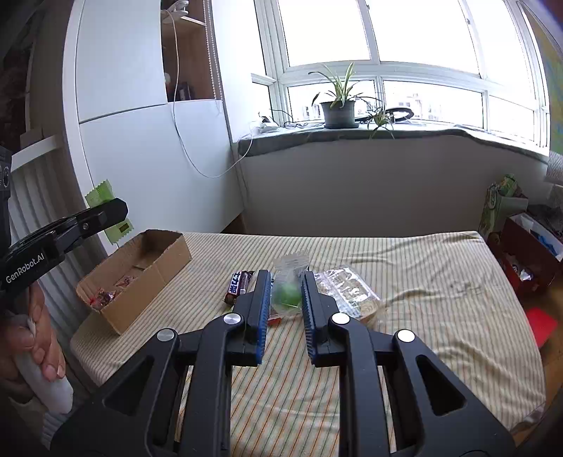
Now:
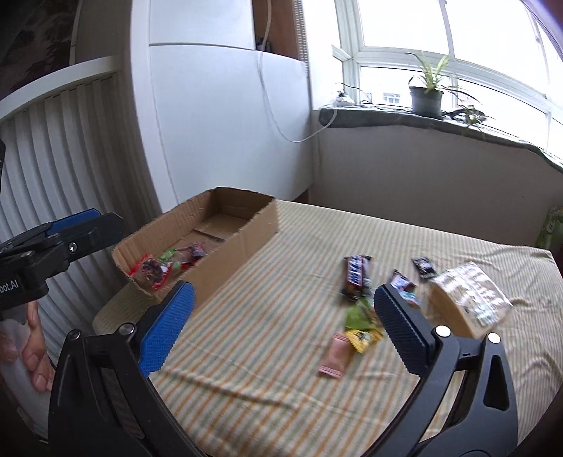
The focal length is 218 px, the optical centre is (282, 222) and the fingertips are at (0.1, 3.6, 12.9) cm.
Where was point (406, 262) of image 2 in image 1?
[288, 271]
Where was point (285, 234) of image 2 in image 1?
[196, 261]
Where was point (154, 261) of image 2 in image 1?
[104, 291]
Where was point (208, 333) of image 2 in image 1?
[138, 336]
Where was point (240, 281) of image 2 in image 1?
[160, 299]
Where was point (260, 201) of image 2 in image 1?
[173, 238]
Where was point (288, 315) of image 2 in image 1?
[186, 319]
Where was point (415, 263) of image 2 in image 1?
[296, 271]
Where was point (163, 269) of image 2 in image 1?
[110, 296]
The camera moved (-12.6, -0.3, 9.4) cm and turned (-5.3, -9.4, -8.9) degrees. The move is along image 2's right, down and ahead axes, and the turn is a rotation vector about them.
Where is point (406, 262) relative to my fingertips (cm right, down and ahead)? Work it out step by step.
In image 1: (288, 271)
Lens distortion: too large to triangulate
Depth ~ 28.5 cm
Right of the camera ~ 18.6 cm
Down from the camera ~ 5.9 cm
Offset = (right, down, depth) - fingertips = (18.6, 5.9, 28.5) - (0.1, 3.6, 12.9) = (18.5, 2.3, 15.6) cm
Between the fingers? no
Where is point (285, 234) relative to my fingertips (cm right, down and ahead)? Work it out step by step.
In image 1: (196, 261)
Lens distortion: too large to triangulate
Depth ~ 37.9 cm
Right of the camera = (x - centre x) * depth / focal length = (285 - 282) * 37.9 / 218 = 0.5 cm
Down from the camera = (y - centre y) * depth / focal length = (234 - 222) * 37.9 / 218 = 2.1 cm
Offset = (right, down, depth) - fingertips = (0.5, 2.1, 37.9) - (0.1, 3.6, 12.9) = (0.4, -1.5, 25.0) cm
Between the fingers? no
